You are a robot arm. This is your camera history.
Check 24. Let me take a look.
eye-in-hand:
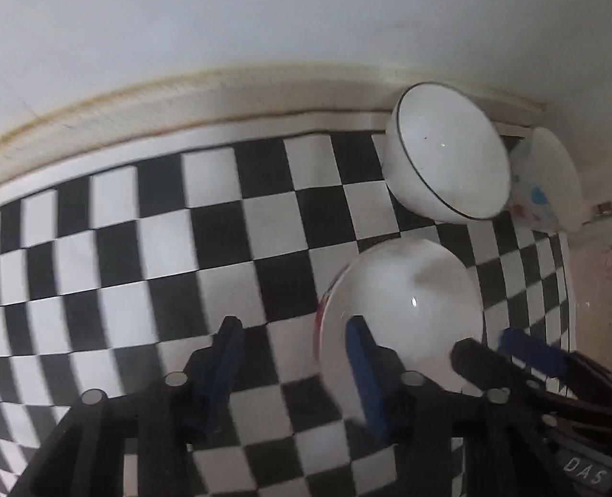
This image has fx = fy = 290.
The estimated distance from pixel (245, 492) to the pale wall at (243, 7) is 15.4 in.
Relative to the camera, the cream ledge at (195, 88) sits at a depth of 8.4 in.
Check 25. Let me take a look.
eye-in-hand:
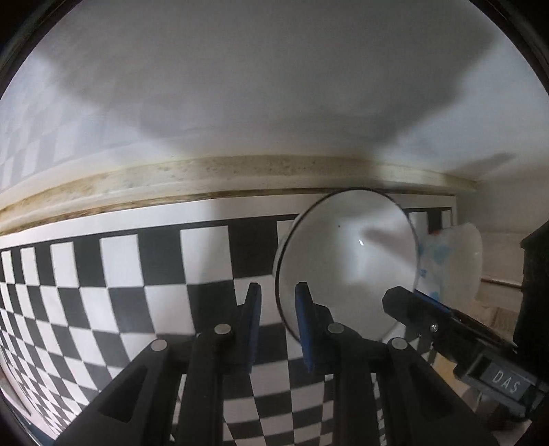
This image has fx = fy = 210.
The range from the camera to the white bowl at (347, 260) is 6.6 in.
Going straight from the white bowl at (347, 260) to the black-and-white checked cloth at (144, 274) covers 6.8 in.
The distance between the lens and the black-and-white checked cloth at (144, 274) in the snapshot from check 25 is 5.8 in.
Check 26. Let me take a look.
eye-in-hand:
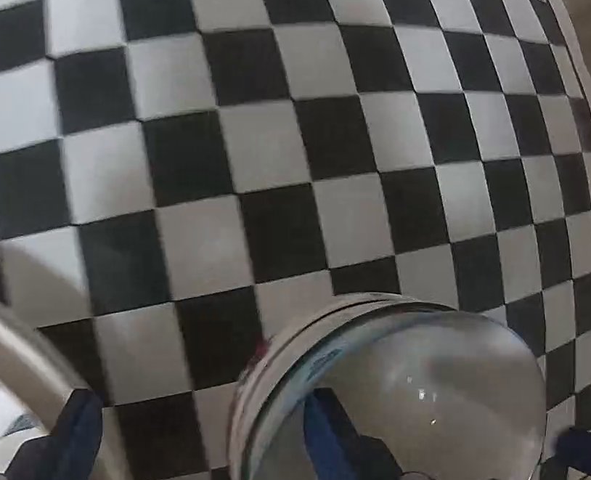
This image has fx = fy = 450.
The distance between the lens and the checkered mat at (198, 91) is 8.6 in.
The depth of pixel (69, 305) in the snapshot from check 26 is 7.6 in.
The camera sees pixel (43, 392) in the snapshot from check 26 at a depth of 6.0 in.
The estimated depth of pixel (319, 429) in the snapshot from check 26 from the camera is 4.2 in.
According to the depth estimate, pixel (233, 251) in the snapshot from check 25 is 6.6 in from the camera.
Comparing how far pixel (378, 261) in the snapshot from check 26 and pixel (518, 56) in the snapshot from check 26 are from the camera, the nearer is pixel (378, 261) in the snapshot from check 26.
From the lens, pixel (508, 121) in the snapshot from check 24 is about 13.6 in away.
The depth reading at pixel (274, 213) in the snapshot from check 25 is 7.0 in.
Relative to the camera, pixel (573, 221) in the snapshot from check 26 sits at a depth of 12.0 in.
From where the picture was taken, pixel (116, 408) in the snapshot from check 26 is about 7.7 in away.
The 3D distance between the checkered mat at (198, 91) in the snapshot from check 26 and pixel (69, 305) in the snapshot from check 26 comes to 5.0 in.
